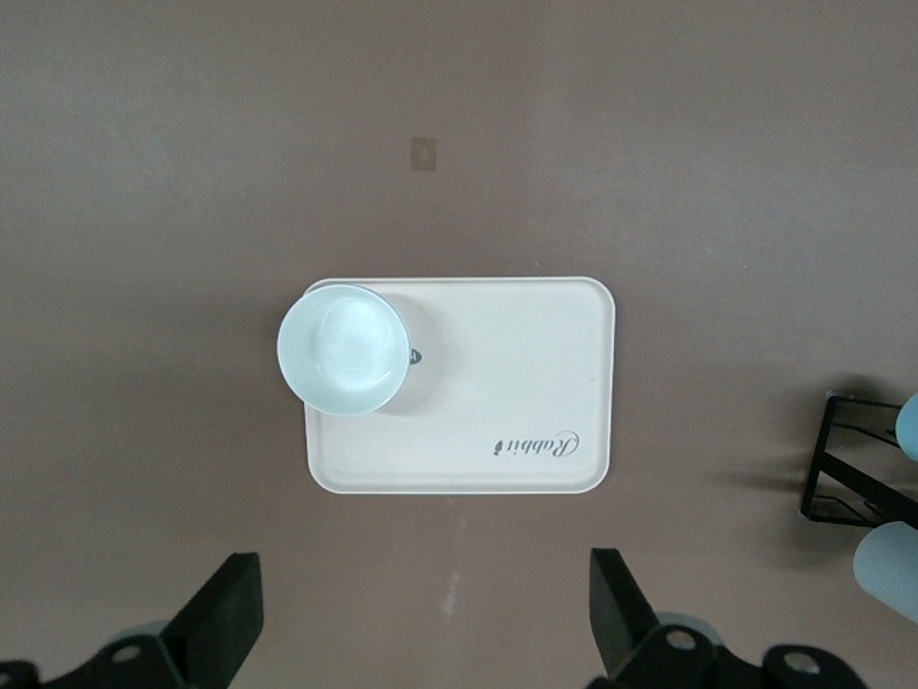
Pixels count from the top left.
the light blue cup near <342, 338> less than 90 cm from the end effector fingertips yep
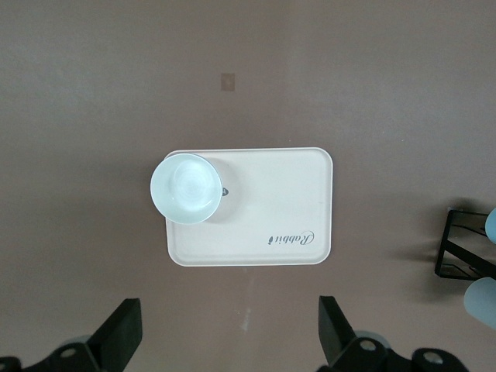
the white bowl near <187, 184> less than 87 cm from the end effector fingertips yep
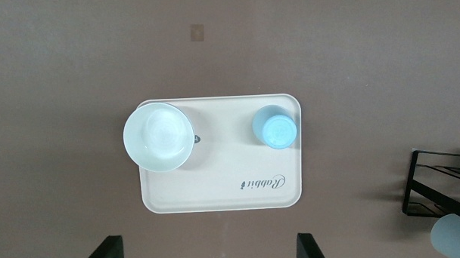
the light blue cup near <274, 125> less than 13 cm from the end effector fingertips nope
